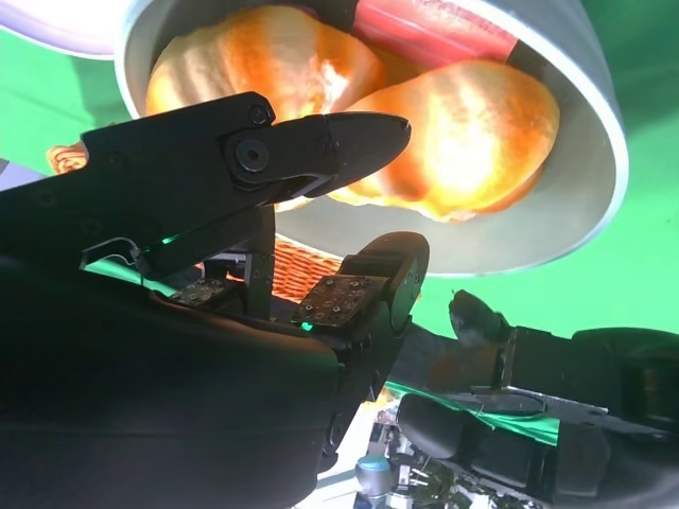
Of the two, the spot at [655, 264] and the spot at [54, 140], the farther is the spot at [54, 140].
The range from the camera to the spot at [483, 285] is 49 centimeters.
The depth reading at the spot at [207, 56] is 16 centimeters.
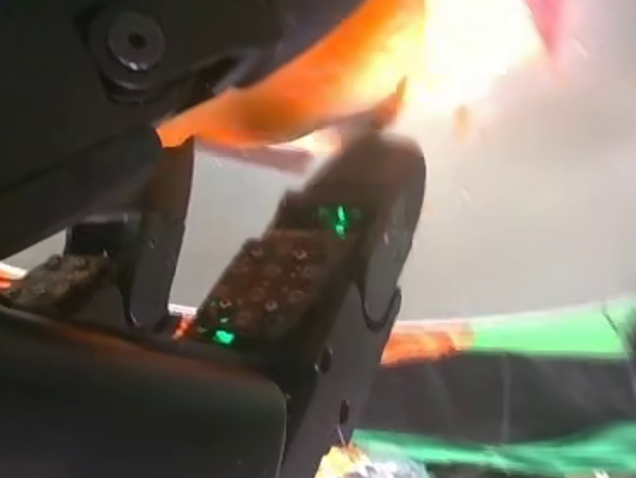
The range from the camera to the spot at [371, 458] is 100 centimeters.
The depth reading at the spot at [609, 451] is 105 centimeters.
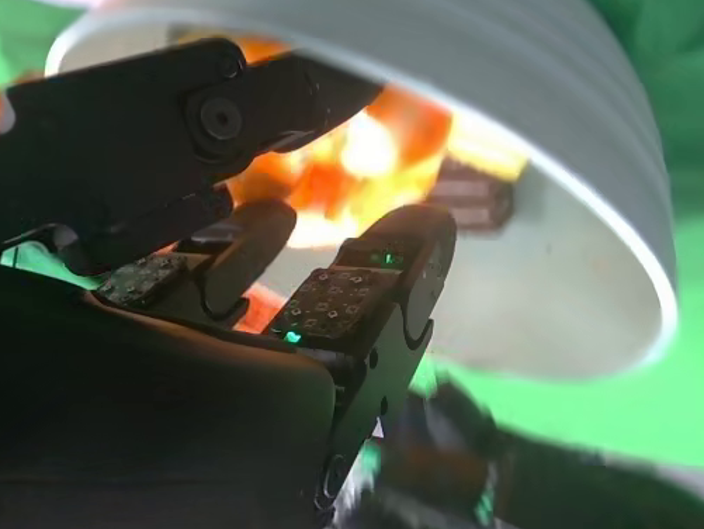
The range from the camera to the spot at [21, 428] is 6 centimeters.
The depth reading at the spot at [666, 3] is 16 centimeters.
